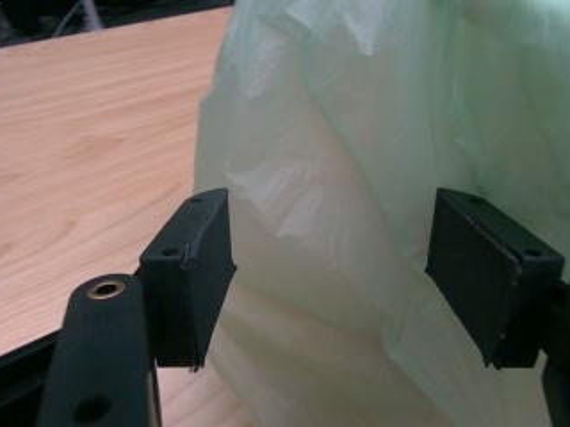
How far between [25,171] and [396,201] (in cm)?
25.1

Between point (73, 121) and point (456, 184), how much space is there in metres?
0.285

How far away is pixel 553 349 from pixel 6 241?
0.253m

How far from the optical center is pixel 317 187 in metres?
0.106

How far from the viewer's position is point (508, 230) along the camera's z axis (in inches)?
3.03

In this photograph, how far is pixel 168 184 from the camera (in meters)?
0.252

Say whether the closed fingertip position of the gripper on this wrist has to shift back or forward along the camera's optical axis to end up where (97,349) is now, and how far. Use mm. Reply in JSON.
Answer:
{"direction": "back", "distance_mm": 55}

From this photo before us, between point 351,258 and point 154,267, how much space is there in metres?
0.053

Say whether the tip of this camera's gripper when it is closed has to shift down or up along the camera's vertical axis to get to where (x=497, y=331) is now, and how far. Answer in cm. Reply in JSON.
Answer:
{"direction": "down", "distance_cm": 2.1}

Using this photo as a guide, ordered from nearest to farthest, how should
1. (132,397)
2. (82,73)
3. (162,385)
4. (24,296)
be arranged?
1. (132,397)
2. (162,385)
3. (24,296)
4. (82,73)

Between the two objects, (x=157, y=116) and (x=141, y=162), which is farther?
(x=157, y=116)

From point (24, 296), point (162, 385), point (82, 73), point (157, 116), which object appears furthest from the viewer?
point (82, 73)

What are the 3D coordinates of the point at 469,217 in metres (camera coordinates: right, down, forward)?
(0.041, 0.001, 0.083)

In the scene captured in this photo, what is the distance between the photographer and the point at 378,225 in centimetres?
10.4

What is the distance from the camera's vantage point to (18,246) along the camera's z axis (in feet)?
0.711

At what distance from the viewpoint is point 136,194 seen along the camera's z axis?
0.804ft

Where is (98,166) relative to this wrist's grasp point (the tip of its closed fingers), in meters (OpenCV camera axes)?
(-0.138, -0.033, 0.150)

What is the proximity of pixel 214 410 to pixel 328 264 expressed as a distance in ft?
0.334

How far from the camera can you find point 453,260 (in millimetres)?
89

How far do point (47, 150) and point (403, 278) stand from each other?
0.860 ft

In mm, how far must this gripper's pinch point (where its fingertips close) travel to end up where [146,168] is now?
186

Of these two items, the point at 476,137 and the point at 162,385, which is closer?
the point at 476,137

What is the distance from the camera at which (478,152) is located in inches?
3.66

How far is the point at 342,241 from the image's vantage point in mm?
104

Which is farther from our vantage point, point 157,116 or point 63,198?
point 157,116

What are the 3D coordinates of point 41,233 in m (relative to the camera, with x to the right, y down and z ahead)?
(-0.137, 0.012, 0.223)

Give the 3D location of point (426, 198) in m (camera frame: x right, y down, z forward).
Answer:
(0.037, -0.004, 0.100)
